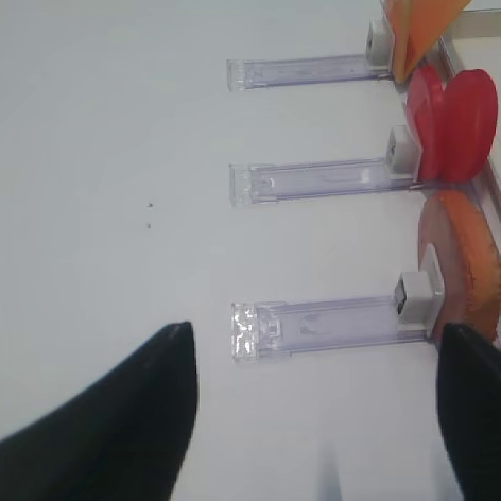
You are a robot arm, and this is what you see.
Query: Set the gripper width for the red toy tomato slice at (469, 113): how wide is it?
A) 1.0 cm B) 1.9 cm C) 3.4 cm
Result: C
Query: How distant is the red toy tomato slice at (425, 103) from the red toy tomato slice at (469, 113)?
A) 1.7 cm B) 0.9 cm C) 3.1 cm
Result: C
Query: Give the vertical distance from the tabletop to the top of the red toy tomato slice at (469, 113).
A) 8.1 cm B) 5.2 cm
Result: A
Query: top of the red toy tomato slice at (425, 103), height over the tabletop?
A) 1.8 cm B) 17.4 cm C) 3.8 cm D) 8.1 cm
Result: D
